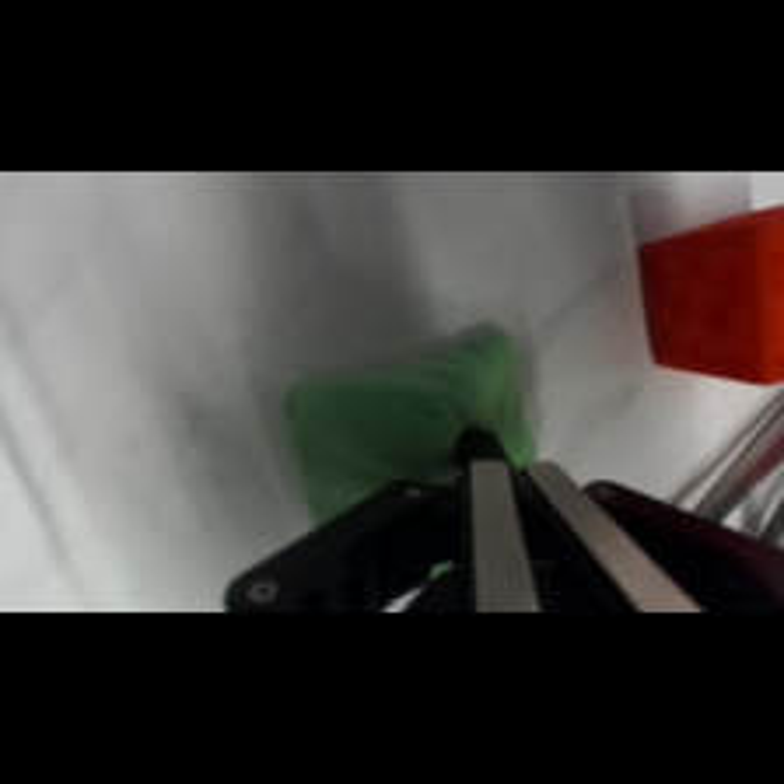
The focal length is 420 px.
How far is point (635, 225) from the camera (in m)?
0.178
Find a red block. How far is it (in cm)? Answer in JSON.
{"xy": [715, 295], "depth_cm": 15.3}
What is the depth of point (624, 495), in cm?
10.4
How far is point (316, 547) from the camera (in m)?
0.092
